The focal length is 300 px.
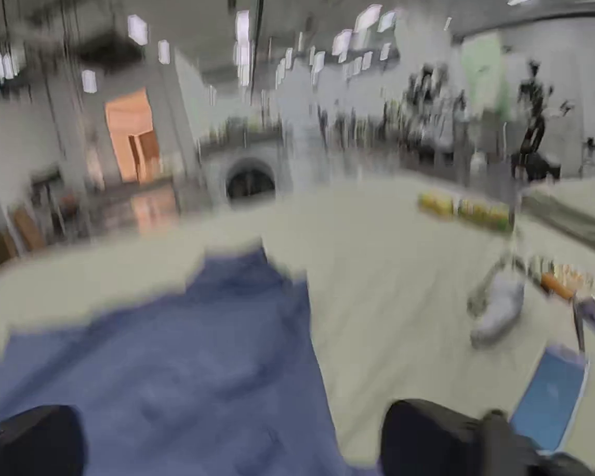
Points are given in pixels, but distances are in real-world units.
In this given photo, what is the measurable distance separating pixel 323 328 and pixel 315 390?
11.7 centimetres

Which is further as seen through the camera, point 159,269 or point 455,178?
point 455,178

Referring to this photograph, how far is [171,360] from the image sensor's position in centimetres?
38.2

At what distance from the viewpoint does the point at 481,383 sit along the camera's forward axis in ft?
0.928

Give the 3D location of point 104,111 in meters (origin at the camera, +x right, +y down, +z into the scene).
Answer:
(-4.380, -3.151, 5.581)

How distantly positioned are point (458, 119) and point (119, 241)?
202.02 inches

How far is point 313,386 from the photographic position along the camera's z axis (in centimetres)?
32.0

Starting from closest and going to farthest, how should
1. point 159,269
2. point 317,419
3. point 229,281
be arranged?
point 317,419 → point 229,281 → point 159,269

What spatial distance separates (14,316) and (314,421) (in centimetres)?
82.0

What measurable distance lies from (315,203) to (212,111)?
727.3 centimetres

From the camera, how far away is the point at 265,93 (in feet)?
24.027

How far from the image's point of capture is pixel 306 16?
6795mm

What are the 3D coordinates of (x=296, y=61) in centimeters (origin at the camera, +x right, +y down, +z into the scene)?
(17.7, -476.1, 719.5)

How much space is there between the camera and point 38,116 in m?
4.416

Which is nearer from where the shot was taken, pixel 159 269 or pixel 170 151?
pixel 159 269

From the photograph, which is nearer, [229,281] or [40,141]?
[229,281]

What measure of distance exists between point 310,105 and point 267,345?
8154 mm

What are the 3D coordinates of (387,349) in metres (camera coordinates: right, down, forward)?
(0.123, 0.142, 0.363)

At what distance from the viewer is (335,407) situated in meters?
0.293

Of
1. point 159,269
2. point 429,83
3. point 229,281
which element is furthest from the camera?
point 429,83

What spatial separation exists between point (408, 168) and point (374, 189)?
3881 millimetres

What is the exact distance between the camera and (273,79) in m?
7.253

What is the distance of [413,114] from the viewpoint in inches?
207.78
